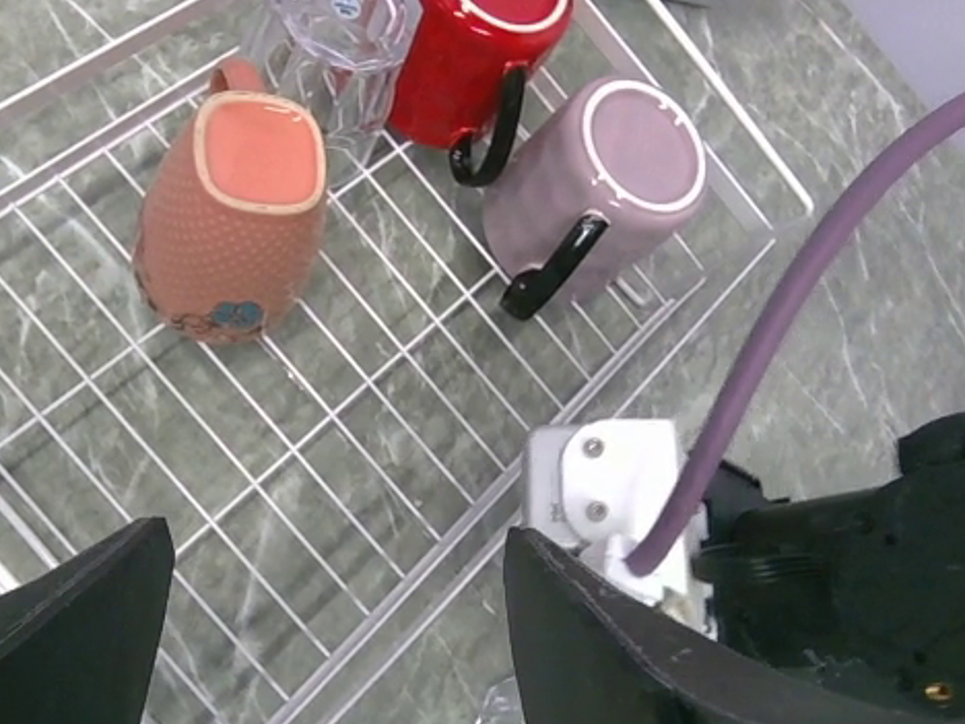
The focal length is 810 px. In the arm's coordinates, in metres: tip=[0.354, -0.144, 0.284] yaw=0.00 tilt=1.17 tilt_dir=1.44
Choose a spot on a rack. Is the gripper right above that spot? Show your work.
Rack: at (330, 463)
Where the gripper would land: (191, 619)
Offset right in the picture ~ 0.067 m
Offset up in the picture ~ 0.086 m
Picture right, in the arm's axes = (cos(yaw), sin(yaw)) = (cos(0.00), sin(0.00)) = (1.000, 0.000)
Picture up, in the arm's axes = (-sin(yaw), cos(yaw)) = (0.000, 1.000)
Move = offset right * picture right + offset up * picture up = 0.067 * (1.000, 0.000) + 0.086 * (0.000, 1.000) = (0.067, 0.086) m
Goal = tip + move = (0.354, -0.144) + (0.067, 0.086) = (0.421, -0.058) m
Length of the move = sqrt(0.067**2 + 0.086**2) = 0.109 m
Lined up (within 0.02 m)? 0.109 >= 0.02, so no
